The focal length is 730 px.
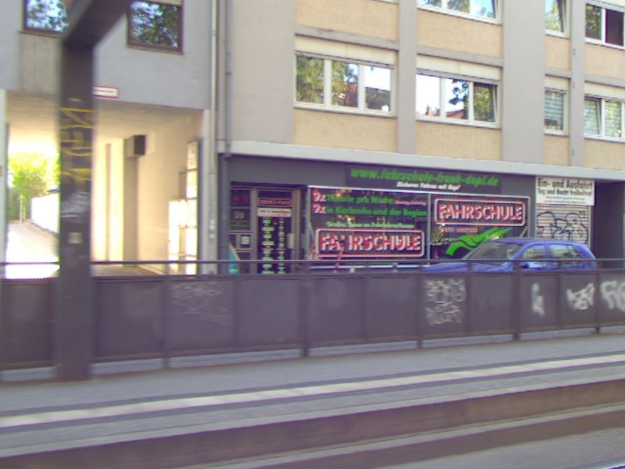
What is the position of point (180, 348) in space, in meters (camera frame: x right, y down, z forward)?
(-1.21, 1.01, 6.88)

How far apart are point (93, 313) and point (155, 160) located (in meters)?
13.4

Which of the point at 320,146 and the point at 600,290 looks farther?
the point at 320,146

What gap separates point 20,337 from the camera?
629cm

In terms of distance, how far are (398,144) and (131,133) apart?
301 inches

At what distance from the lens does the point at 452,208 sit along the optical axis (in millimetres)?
19513

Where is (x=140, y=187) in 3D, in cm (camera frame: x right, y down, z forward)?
(-482, -126, 2098)

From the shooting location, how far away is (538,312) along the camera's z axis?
29.5 ft

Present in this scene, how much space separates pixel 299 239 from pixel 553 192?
8.16 meters

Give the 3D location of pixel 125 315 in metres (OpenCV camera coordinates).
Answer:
(-1.67, 0.70, 6.70)

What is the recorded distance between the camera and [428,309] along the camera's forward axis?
26.9 feet

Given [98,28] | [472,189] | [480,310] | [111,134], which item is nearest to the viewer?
[98,28]

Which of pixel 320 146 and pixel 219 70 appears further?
pixel 320 146

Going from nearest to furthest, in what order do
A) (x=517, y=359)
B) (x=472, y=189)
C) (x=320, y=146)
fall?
(x=517, y=359)
(x=320, y=146)
(x=472, y=189)

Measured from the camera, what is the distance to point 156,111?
1737cm

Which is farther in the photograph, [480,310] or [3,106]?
[3,106]

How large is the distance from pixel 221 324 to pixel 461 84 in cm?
1795

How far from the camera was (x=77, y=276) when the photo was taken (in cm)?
628

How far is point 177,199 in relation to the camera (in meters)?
17.3

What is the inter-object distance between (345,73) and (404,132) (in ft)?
10.6

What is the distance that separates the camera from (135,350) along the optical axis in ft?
22.1

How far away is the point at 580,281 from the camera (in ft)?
30.3

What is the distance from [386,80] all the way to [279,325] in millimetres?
12274
